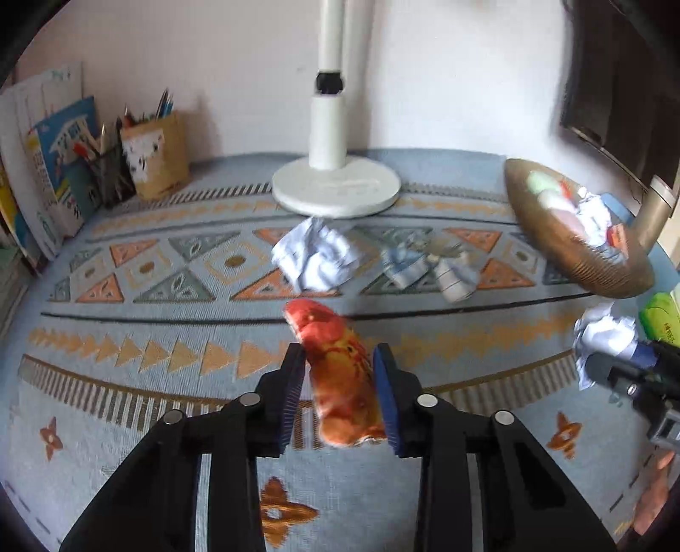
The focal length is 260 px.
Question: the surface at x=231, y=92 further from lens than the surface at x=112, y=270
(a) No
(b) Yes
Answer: (b) Yes

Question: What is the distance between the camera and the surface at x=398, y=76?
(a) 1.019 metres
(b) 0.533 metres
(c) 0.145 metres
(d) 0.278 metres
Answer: (d) 0.278 metres

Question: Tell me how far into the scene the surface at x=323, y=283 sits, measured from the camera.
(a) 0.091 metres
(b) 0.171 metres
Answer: (b) 0.171 metres

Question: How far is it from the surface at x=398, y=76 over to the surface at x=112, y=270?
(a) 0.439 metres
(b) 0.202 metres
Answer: (a) 0.439 metres

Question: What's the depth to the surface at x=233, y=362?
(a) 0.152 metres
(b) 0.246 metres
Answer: (a) 0.152 metres

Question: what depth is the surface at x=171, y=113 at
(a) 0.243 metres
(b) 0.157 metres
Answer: (a) 0.243 metres

